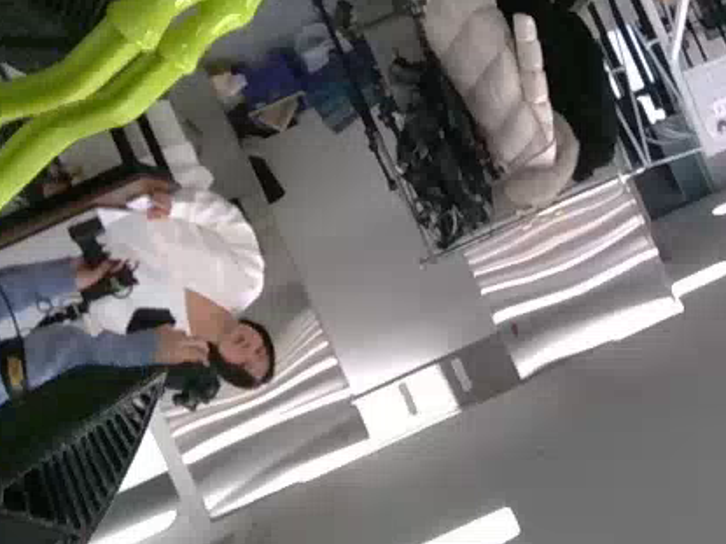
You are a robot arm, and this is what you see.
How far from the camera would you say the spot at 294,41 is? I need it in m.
Roughly 4.064 metres
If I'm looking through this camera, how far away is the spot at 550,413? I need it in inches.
Roughly 159.1 inches
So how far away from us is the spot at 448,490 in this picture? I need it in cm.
Roughly 365.1 centimetres
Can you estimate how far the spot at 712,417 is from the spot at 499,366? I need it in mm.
Roughly 1167 millimetres
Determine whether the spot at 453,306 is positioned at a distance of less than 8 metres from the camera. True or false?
True
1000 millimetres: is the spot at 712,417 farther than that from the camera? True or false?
True
